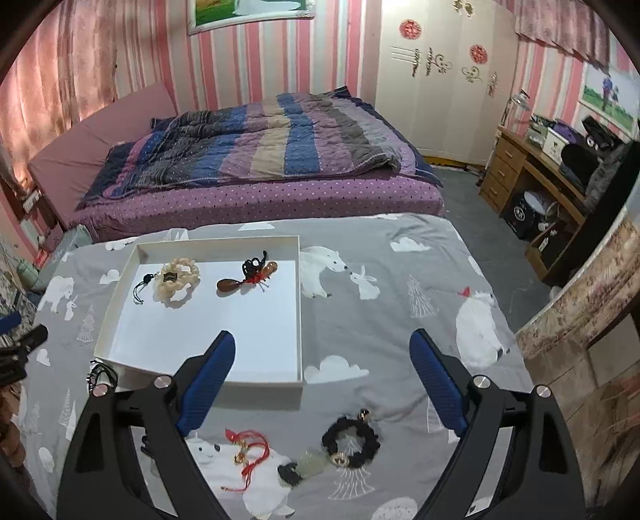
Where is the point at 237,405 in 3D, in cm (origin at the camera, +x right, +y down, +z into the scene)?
(-10.4, 17.9, 25.9)

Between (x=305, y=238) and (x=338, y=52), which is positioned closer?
(x=305, y=238)

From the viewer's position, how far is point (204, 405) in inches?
2.92

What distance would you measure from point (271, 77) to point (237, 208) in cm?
207.8

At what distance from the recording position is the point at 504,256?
149.7 cm

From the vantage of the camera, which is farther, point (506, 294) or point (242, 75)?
point (242, 75)

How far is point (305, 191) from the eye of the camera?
3.410ft

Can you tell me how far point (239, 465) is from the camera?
20.7 cm

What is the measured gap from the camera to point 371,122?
5.060 feet

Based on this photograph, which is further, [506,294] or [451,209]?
[451,209]

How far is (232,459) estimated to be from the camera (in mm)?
211

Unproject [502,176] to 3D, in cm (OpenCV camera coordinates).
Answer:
(162.6, -77.3, 167.4)

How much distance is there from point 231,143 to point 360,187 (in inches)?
32.97

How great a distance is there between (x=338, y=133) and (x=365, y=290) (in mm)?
1279

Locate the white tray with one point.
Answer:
(294, 312)

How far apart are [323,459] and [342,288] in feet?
0.82

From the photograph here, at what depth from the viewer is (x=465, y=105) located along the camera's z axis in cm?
182.9

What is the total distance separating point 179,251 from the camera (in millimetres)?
400
